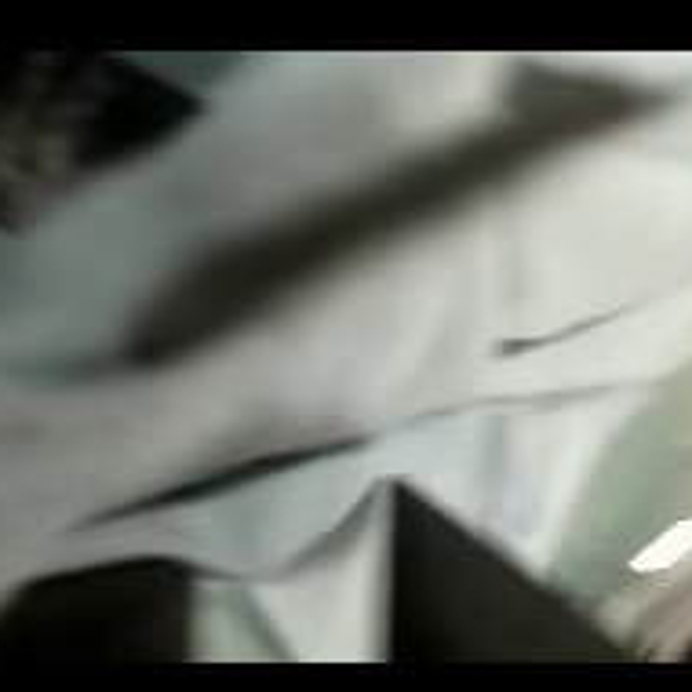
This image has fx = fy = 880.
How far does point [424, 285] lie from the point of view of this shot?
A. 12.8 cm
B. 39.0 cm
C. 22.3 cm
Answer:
C
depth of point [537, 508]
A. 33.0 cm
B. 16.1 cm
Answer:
A
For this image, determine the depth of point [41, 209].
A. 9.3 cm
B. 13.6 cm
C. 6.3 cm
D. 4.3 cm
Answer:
B
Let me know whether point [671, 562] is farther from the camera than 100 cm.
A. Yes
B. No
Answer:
B
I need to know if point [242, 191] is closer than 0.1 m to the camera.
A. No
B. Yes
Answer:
A
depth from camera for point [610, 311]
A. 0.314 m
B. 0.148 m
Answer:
A
